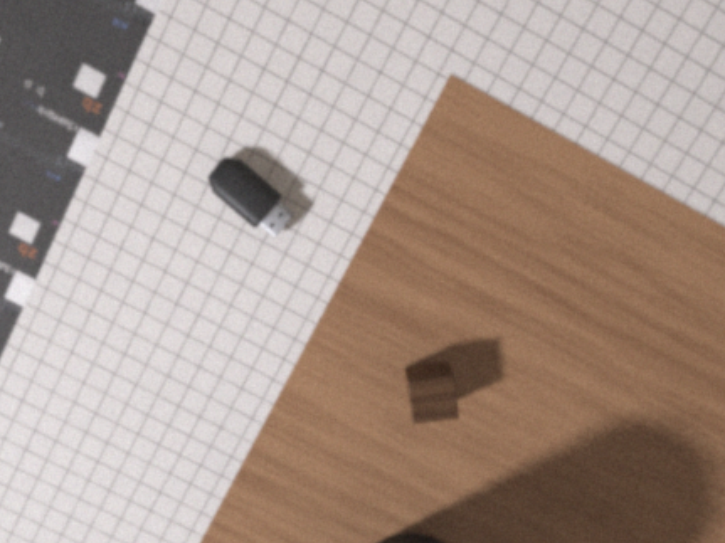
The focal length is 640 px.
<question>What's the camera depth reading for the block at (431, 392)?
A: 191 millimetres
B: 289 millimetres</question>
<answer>B: 289 millimetres</answer>
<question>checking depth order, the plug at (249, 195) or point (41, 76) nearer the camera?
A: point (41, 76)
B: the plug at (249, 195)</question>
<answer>B: the plug at (249, 195)</answer>
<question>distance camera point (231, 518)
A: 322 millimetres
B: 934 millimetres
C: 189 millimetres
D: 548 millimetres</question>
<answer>A: 322 millimetres</answer>
